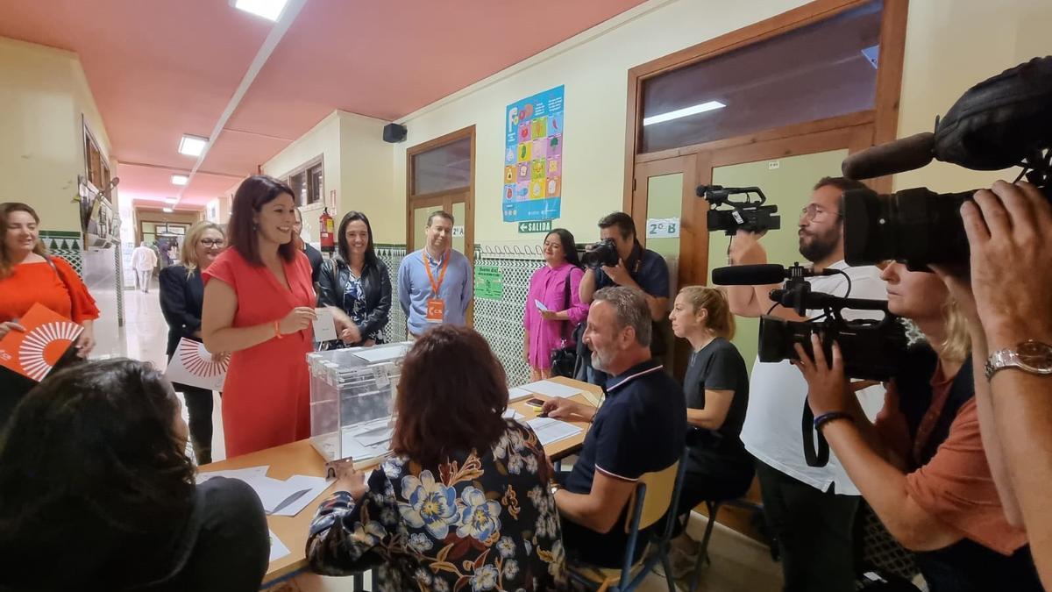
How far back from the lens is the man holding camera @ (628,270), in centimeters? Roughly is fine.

291 cm

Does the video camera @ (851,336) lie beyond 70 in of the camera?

no

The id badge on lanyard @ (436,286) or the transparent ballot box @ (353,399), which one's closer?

the transparent ballot box

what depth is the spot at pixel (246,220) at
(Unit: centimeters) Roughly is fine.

184 cm

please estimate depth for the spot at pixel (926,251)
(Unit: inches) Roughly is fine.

35 in

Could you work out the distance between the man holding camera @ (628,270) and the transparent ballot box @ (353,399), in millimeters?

1670 mm

